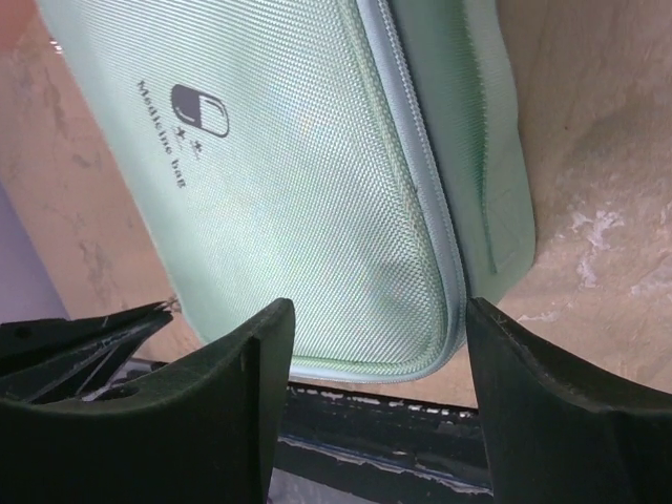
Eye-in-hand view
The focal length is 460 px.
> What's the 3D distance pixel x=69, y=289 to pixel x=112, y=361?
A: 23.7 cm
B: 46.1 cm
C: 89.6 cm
B: 46.1 cm
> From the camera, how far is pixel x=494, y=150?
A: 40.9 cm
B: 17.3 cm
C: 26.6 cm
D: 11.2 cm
B: 17.3 cm
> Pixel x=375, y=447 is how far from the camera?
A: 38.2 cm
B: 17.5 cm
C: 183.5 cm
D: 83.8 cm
A: 38.2 cm
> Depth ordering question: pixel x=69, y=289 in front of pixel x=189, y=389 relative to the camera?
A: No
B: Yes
A: No
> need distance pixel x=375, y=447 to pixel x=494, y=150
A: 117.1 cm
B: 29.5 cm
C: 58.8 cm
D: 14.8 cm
B: 29.5 cm
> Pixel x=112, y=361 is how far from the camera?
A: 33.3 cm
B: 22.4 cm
A: 33.3 cm
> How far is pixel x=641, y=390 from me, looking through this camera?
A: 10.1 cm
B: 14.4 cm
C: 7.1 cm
C: 7.1 cm
